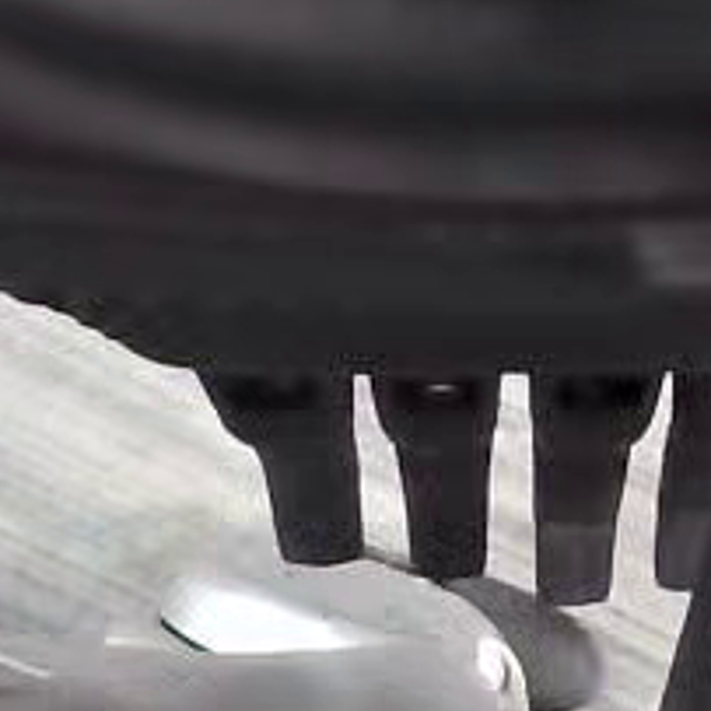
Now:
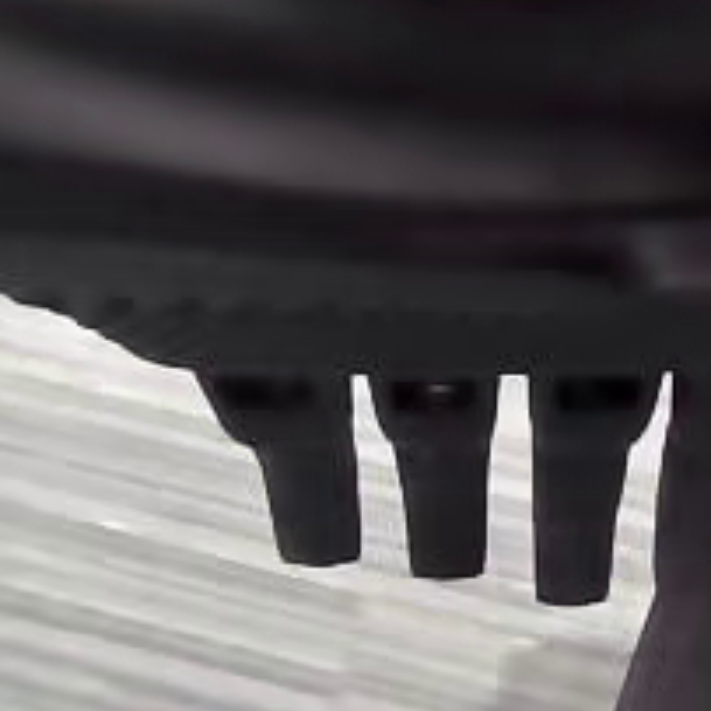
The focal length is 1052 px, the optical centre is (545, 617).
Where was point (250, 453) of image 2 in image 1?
on the gripper
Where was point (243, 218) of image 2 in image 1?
on the gripper
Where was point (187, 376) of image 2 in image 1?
on the gripper
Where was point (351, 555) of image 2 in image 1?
on the gripper
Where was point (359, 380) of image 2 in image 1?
on the gripper
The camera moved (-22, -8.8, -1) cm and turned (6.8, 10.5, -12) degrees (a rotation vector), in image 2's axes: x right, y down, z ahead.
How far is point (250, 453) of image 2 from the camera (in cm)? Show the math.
In image 1: it moves with the camera, so can't triangulate
Estimated depth ≈ 6.0 cm
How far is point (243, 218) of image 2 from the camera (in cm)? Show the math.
In image 1: it moves with the camera, so can't triangulate
Estimated depth ≈ 5.4 cm
